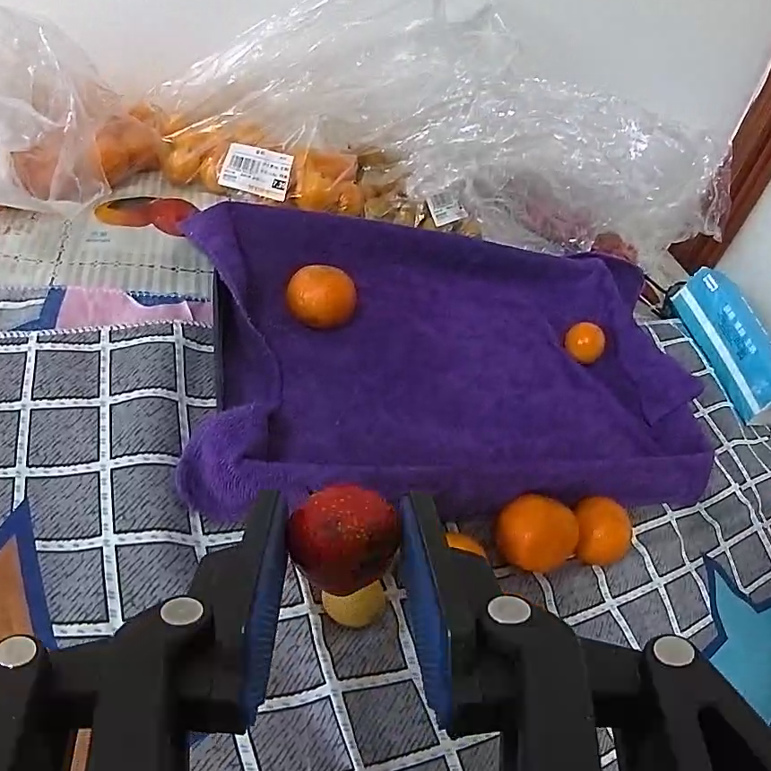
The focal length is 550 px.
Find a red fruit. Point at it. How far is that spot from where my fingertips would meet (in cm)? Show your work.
Where the fingertips would meet: pixel (339, 509), depth ≈ 13.1 cm
Red fruit: pixel (343, 538), depth ≈ 10.4 cm
Ahead = object depth - fingertip depth = 10.4 - 13.1 = -2.7 cm
Right of the fingertips ≈ 0.1 cm
Down from the fingertips ≈ -0.1 cm
Total distance = sqrt(ahead^2 + right^2 + down^2) = sqrt((-2.7)^2 + 0.1^2 + (-0.1)^2) = 2.7 cm
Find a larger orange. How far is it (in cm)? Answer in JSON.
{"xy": [538, 534], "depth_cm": 24.4}
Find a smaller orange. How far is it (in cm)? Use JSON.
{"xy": [602, 522], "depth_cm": 26.5}
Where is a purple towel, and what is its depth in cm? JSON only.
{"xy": [448, 388], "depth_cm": 33.5}
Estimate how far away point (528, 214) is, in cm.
45.7
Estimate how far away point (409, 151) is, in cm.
43.6
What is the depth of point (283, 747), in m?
0.174
